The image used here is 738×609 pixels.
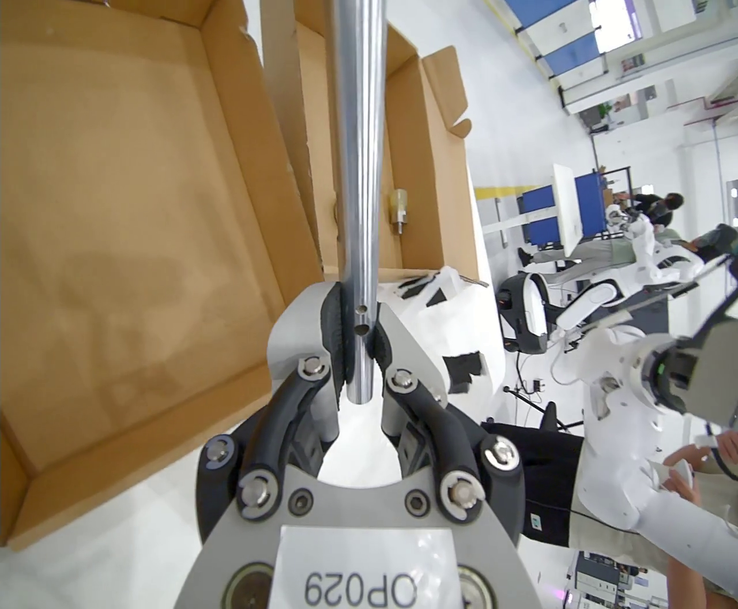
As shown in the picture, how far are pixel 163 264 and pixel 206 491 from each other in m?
0.195

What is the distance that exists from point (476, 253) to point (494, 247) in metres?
2.399

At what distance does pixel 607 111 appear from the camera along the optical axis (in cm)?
509.9

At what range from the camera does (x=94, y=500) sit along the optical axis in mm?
122

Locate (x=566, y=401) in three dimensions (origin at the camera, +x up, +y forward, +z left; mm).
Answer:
(-1311, 3815, -2997)

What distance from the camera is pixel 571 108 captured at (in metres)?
5.108

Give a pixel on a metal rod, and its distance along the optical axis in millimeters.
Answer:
(355,144), 85 millimeters

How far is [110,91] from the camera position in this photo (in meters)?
0.180

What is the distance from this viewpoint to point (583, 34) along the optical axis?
3798 mm

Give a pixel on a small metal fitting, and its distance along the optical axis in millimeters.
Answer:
(398,211), 387 millimeters

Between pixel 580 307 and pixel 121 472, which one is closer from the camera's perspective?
pixel 121 472

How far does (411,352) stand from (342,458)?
0.262 m

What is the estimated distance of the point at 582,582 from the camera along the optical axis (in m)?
3.336

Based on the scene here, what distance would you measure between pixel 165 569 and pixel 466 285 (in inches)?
23.14

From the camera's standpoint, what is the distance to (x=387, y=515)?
5.5 centimetres

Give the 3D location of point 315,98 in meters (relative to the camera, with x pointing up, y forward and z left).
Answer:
(0.248, 0.314, 0.049)

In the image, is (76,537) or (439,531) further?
(76,537)

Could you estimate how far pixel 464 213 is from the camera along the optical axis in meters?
0.568

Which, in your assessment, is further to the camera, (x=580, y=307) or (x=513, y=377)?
(x=513, y=377)
